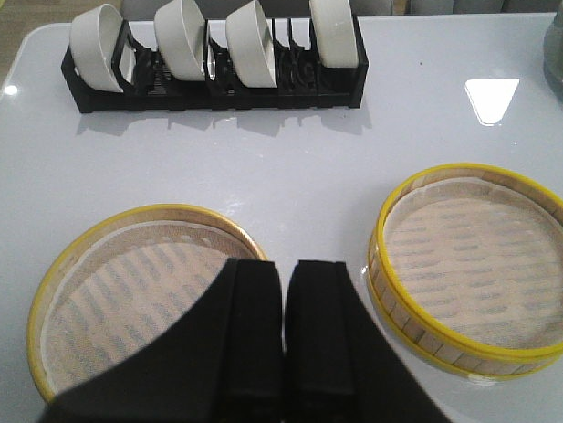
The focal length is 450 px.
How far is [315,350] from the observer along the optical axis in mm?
82

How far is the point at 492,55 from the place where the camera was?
28.20 inches

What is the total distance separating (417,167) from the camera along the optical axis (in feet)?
1.910

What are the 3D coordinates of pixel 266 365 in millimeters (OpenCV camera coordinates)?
(-2, 26, 78)

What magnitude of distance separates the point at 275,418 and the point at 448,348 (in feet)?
1.218

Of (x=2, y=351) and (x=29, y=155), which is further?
(x=29, y=155)

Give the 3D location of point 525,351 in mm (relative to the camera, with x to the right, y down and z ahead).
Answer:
(204, 116, 381)

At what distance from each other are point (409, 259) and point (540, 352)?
0.453 ft

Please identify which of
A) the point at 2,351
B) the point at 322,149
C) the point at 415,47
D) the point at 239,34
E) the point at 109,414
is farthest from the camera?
the point at 415,47

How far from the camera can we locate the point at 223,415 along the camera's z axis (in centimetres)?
7.3

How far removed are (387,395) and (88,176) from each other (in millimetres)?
564

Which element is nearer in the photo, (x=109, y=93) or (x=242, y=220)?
(x=242, y=220)

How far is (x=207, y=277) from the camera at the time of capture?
466 mm

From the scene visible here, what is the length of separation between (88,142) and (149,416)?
23.56 inches

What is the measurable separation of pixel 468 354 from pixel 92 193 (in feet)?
1.472

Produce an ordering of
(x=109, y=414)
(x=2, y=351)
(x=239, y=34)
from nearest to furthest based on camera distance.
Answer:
(x=109, y=414) < (x=2, y=351) < (x=239, y=34)

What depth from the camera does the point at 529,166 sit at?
58.4 cm

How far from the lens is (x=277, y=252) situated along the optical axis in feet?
1.678

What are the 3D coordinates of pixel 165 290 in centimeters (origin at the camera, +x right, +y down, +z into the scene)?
(-11.8, 7.9, 46.1)

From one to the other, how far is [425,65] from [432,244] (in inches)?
13.89

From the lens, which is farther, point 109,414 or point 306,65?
point 306,65

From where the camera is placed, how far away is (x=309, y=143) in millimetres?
605

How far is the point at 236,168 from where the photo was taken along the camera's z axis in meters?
0.579
